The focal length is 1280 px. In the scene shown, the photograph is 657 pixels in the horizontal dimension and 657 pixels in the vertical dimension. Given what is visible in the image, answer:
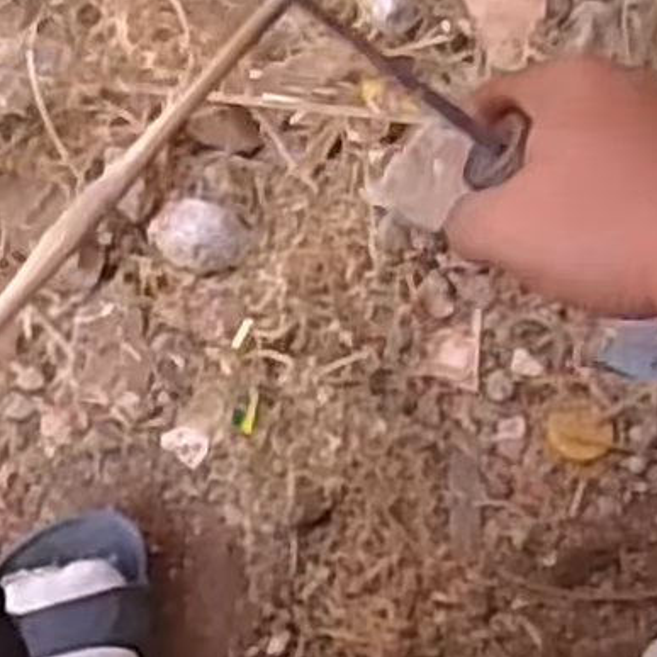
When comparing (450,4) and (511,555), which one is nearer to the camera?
(511,555)

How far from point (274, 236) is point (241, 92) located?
0.097m

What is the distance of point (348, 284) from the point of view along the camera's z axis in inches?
31.25

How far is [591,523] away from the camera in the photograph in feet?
2.493

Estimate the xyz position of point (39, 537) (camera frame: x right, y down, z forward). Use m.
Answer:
(-0.169, 0.122, 0.763)

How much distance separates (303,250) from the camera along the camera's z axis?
805 mm

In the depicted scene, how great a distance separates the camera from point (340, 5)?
849 millimetres

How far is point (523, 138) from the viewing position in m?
0.406

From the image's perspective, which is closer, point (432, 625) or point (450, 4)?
point (432, 625)

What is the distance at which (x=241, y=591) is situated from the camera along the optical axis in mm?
762

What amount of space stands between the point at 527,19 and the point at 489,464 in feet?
0.957

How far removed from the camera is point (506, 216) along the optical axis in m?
0.404

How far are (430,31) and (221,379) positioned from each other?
27.4 cm

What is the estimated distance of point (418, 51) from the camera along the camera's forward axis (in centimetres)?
84.8

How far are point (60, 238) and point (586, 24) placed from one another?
0.525m

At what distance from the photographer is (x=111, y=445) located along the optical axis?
2.552 ft

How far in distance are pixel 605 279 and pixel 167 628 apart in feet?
1.540

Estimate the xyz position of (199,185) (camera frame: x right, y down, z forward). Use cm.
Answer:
(-8.3, -9.2, 81.6)

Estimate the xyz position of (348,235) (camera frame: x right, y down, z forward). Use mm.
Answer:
(13, -60, 815)

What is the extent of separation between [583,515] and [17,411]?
0.346 metres
